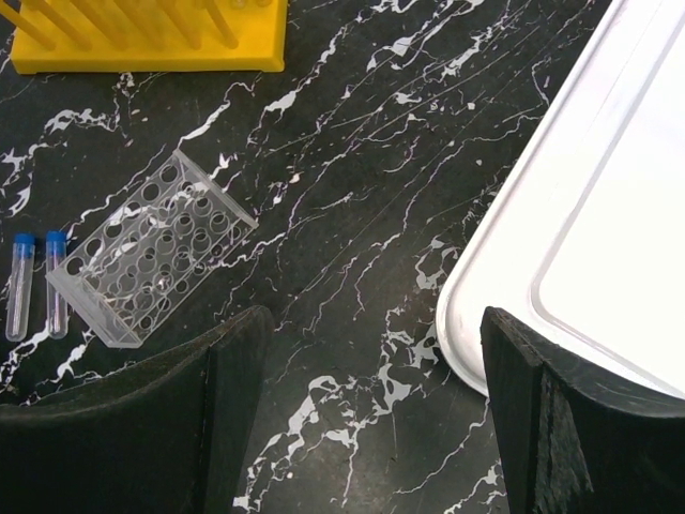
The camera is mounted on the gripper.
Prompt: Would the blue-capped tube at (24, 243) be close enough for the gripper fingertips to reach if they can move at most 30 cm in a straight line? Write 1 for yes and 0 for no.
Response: 0

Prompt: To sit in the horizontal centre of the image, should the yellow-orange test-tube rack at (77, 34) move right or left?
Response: Right.

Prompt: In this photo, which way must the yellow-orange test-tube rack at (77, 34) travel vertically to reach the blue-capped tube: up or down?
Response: Down.

